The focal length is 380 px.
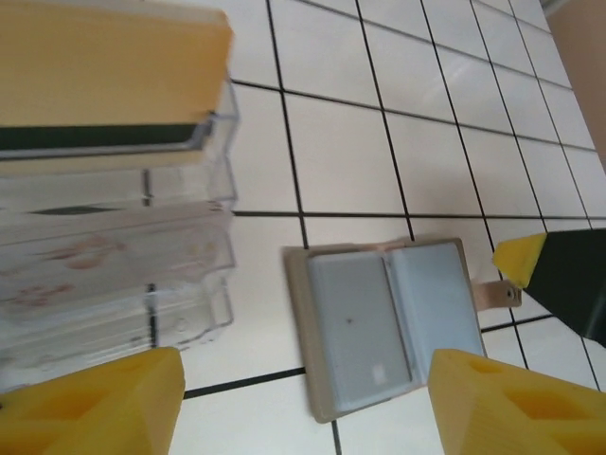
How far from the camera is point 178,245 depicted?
0.155 meters

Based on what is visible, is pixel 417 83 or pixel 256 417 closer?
pixel 256 417

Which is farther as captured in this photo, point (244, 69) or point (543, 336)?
point (543, 336)

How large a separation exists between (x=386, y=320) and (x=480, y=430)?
18.7 cm

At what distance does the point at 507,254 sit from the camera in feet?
0.743

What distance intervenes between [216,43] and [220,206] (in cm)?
5.9

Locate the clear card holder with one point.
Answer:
(124,257)

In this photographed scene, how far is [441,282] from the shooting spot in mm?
295

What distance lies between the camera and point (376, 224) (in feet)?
0.947

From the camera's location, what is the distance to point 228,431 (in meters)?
0.197

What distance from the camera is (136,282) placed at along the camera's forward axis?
6.65 inches

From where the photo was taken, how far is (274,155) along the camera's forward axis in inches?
10.36

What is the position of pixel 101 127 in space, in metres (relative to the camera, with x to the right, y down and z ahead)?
(-0.070, -0.036, 0.130)

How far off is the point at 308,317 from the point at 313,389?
4.1cm

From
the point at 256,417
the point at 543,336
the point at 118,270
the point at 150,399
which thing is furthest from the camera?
the point at 543,336

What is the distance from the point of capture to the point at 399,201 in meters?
0.308

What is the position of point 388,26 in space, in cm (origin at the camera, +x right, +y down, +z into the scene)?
(8.8, -20.6, 37.6)
